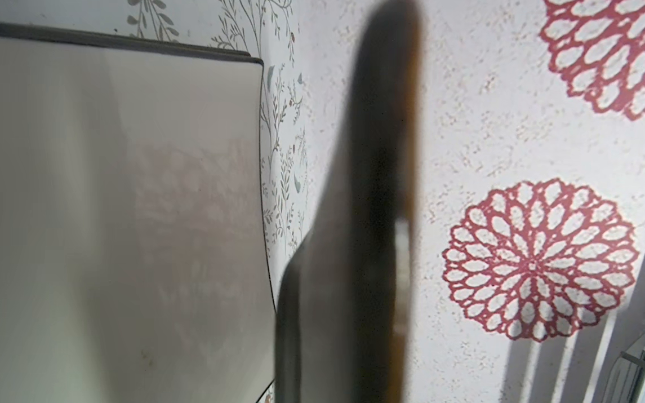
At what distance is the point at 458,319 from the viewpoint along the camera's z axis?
20.86 inches

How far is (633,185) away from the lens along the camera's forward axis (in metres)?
0.431

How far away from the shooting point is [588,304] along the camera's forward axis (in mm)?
478

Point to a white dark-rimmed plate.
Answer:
(26, 256)

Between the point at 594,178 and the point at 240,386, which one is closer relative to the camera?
the point at 240,386

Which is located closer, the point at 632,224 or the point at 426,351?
the point at 632,224

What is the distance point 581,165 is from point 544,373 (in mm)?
272

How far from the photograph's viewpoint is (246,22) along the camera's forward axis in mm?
302

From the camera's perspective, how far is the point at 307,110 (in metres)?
0.469

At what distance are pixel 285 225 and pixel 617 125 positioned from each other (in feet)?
1.184

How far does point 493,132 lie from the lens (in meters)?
0.452

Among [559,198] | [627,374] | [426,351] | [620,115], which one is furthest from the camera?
[426,351]

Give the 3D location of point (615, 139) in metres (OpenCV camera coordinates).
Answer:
(0.307, -0.058, 0.424)

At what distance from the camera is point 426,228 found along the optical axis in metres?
0.503

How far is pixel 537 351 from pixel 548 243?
15.0 centimetres

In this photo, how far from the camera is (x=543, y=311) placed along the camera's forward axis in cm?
49.7

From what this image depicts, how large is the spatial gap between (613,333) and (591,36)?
0.330 metres

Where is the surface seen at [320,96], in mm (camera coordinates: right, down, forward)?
(-6, -119, 486)
